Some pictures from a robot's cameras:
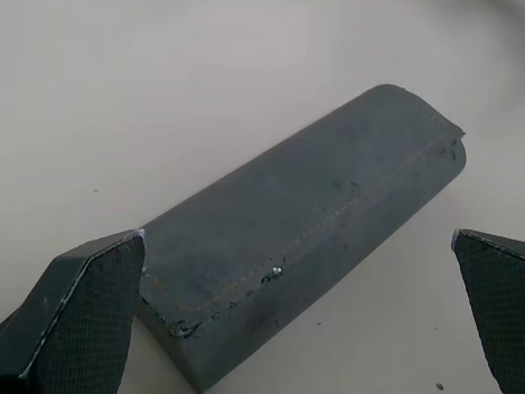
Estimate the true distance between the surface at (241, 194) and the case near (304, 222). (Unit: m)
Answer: 0.02m
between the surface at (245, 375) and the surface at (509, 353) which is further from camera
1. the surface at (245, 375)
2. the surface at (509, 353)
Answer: 1
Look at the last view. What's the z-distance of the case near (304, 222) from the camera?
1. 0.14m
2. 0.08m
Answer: 1
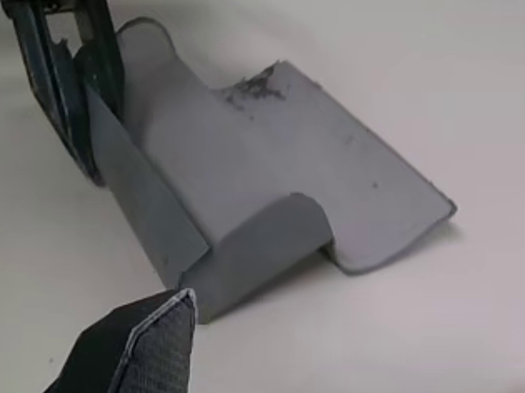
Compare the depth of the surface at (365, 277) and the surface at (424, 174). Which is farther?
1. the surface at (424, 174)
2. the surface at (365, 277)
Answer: 1
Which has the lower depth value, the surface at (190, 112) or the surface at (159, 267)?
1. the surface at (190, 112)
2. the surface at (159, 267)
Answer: 2
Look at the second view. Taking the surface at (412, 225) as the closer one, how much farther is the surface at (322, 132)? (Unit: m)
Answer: 0.05m
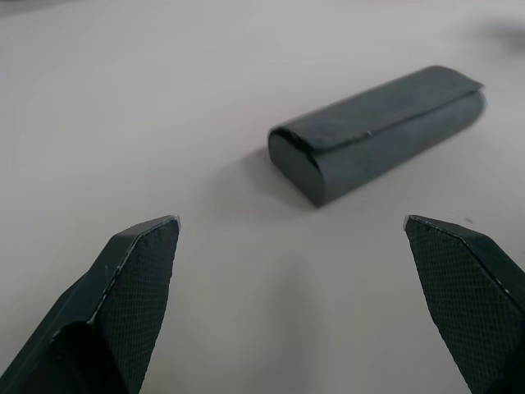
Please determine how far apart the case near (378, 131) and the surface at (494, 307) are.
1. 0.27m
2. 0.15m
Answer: 2
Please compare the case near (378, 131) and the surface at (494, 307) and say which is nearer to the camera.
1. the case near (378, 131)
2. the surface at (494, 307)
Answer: 2
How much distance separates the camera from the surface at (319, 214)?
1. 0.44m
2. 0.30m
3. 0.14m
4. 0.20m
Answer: 4
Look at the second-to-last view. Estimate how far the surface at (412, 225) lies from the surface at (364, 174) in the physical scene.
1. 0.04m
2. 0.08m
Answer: 1
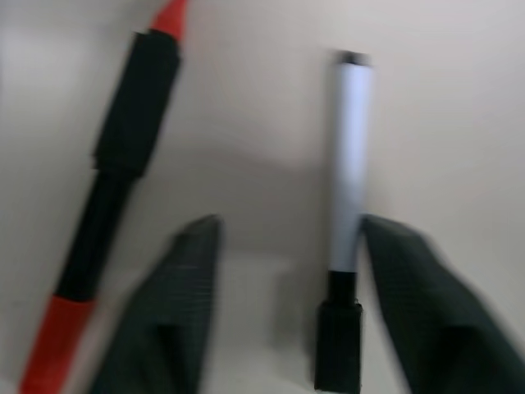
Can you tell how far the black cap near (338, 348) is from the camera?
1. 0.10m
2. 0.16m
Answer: 1
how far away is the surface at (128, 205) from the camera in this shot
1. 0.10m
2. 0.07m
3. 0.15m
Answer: 1
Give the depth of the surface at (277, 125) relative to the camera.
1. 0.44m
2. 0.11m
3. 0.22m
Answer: 2
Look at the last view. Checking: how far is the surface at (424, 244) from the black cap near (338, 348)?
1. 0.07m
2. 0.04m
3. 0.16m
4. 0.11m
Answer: 2
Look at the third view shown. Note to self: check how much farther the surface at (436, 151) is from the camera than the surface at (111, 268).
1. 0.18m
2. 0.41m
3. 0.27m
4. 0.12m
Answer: 1
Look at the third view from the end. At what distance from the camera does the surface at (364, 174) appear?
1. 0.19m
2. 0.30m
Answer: 2
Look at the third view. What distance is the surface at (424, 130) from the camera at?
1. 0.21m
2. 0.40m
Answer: 1
